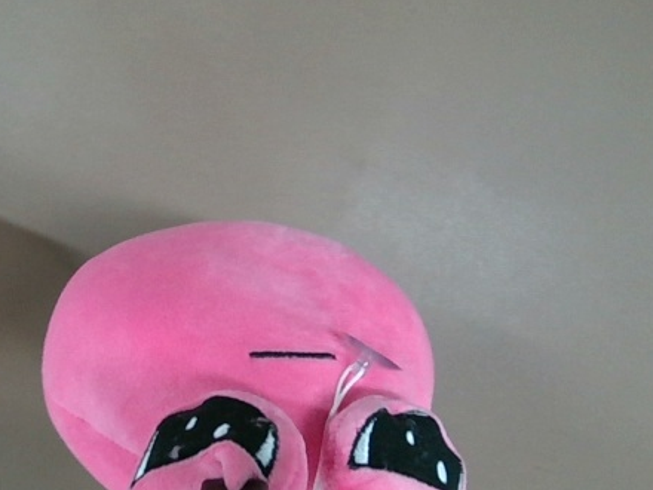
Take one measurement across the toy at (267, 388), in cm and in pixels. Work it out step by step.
Physical size ~ 15.3 cm
Edges: (44, 359), (429, 410)
Apparent size = sqrt((429 - 44)**2 + (410 - 359)**2) = 388 px
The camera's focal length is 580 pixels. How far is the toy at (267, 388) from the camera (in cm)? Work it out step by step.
Depth = focal length * physical size / apparent size = 580 * 15.3 / 388 = 22.9 cm
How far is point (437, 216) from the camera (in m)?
0.477
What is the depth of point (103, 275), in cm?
24.0
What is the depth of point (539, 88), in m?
0.460
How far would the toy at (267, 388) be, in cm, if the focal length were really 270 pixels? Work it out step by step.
Depth = focal length * physical size / apparent size = 270 * 15.3 / 388 = 10.6 cm
